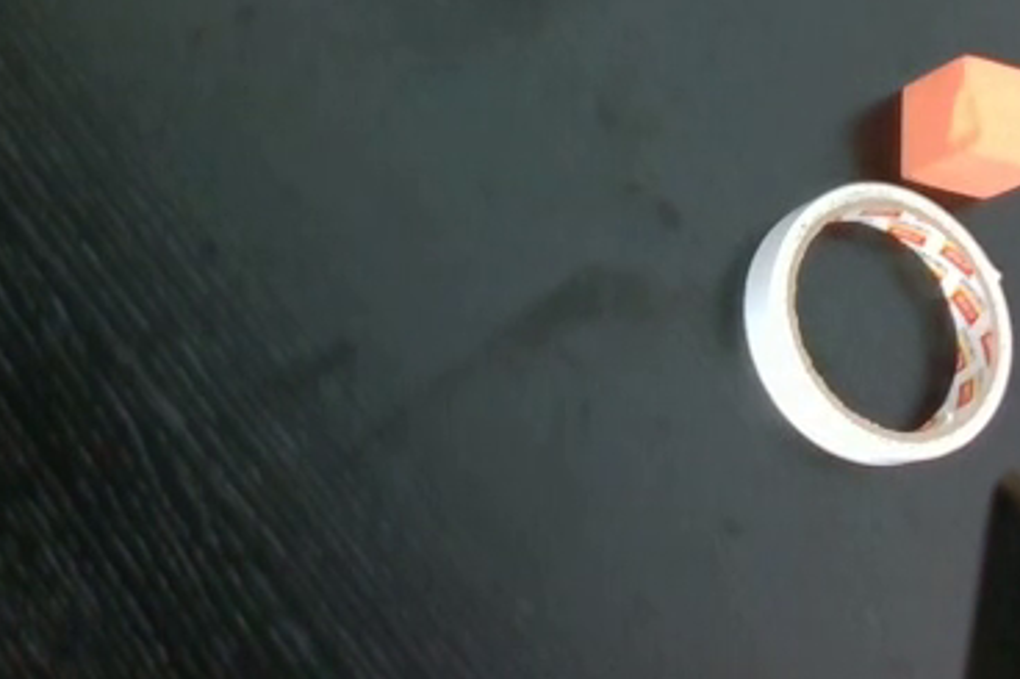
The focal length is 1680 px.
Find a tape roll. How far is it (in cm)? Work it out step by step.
Position in the image: (880, 322)
Edge pixels: (843, 186), (912, 460)
Apparent size = √((912 − 843)² + (460 − 186)²) = 283 px
True size ≈ 9.2 cm
Depth = focal length × true size ÷ apparent size = 1680 × 9.2 ÷ 283 = 54.6 cm
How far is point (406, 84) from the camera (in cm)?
53.5
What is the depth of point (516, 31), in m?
0.556
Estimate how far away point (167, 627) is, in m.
0.462
